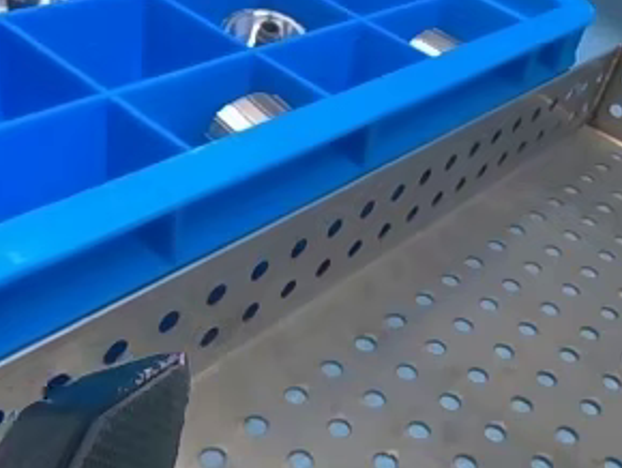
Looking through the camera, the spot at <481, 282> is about 29.3 centimetres away.
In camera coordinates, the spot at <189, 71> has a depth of 27.8 centimetres.
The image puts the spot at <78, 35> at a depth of 30.3 centimetres.
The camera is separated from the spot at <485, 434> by 23.8 centimetres.
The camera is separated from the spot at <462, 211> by 32.5 centimetres.
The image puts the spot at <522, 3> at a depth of 35.8 centimetres.
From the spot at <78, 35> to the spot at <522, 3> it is 18.0 centimetres.
